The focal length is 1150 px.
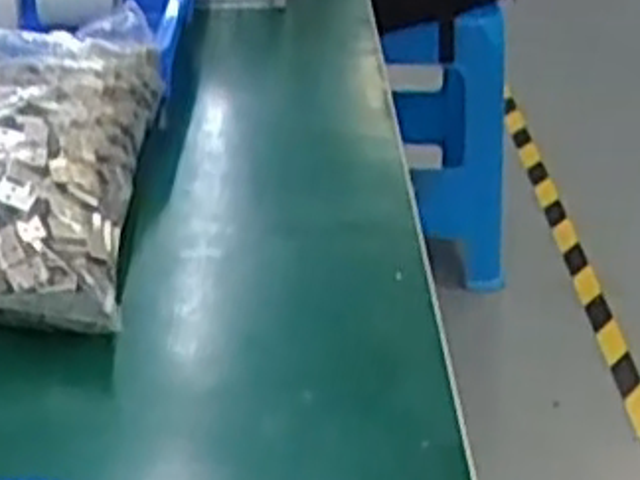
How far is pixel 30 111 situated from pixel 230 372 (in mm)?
168

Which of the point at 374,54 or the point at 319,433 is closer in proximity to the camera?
the point at 319,433

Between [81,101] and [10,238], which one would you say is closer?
[10,238]

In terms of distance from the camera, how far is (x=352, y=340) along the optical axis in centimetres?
55.0

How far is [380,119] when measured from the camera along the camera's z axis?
0.75 m

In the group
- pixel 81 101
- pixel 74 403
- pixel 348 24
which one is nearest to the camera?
pixel 74 403

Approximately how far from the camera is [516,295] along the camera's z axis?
2041 mm

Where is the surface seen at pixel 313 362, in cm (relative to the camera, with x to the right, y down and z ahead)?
(-0.3, 5.7, 53.4)

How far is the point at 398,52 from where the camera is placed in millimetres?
1913

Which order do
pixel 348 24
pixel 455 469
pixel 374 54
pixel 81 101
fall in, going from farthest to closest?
1. pixel 348 24
2. pixel 374 54
3. pixel 81 101
4. pixel 455 469

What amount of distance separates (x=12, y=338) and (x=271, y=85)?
17.59 inches

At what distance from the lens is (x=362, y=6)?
0.99 meters

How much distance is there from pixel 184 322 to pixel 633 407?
1345mm

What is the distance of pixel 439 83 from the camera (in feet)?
6.65

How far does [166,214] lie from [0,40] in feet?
0.44

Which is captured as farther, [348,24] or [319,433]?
[348,24]

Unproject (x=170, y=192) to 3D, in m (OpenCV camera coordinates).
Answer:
(-0.087, -0.028, 0.665)

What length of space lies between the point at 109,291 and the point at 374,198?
0.598 feet

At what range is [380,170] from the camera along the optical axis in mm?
673

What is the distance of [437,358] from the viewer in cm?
53.0

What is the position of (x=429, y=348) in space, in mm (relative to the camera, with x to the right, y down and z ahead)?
(50, 50, 538)

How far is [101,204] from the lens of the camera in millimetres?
564

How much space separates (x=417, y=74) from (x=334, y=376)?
1514 mm
